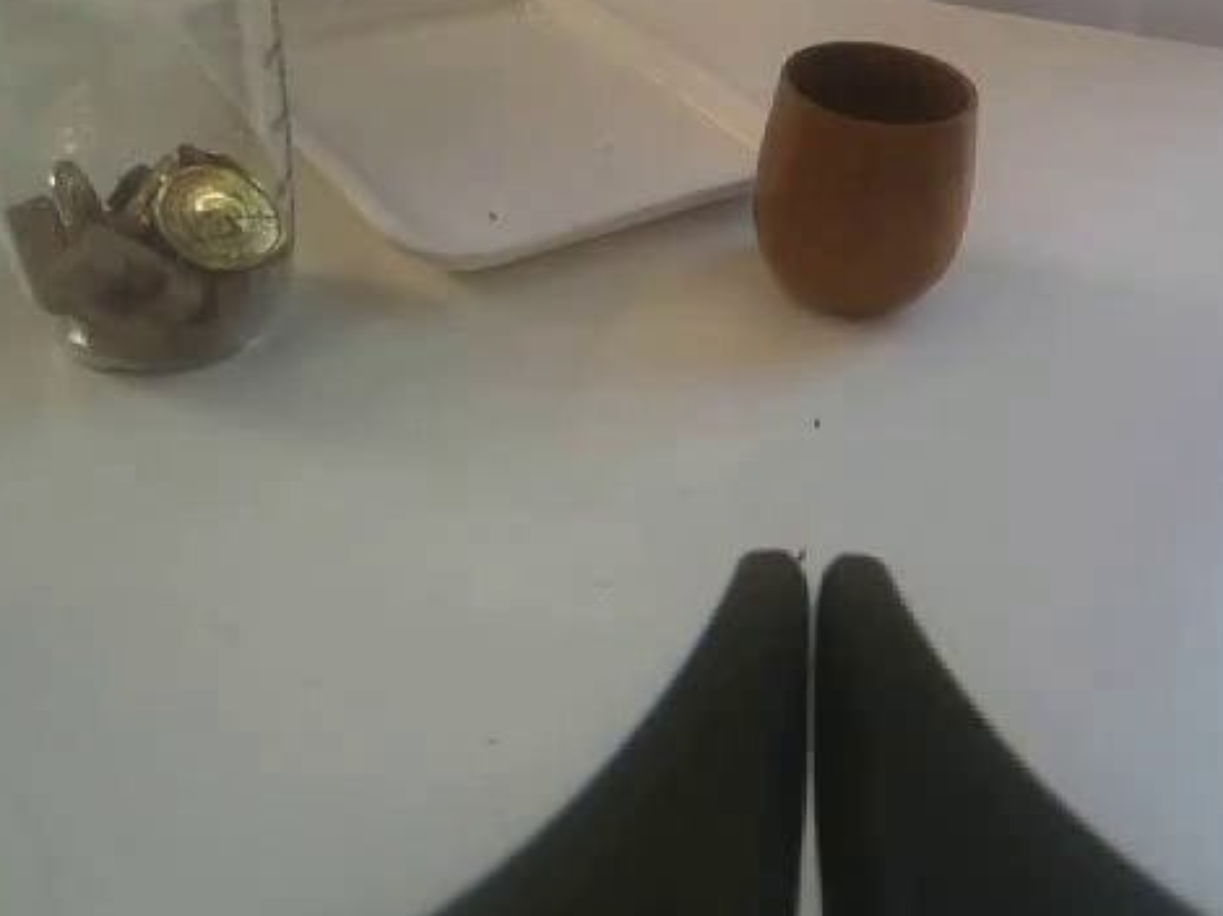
### How far is the brown wooden cup from me, looking through this camera in centimeters? Return JSON.
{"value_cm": 39.7}

### How far is the white tray from me, looking through this camera in centimeters? Return JSON.
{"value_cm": 53.4}

### Does the width of the brown wooden cup exceed 5 centimetres? Return JSON.
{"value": true}

